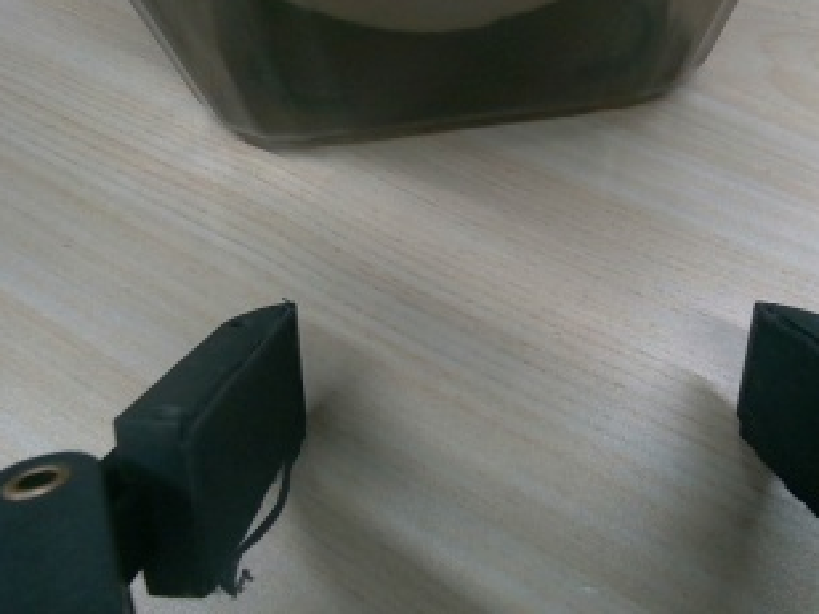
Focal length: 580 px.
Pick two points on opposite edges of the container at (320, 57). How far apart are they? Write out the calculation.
Actual size ~ 11.4 cm
Edge pixels: (176, 61), (700, 61)
Apparent size = 700 - 176 = 524 px
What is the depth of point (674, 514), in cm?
9.5
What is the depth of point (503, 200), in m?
0.128
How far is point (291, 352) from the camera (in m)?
0.083
